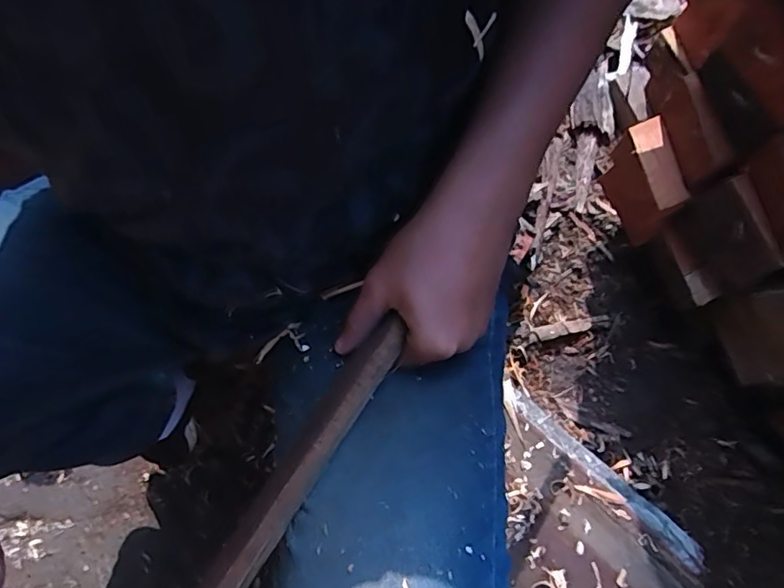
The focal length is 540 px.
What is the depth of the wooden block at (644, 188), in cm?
75.4
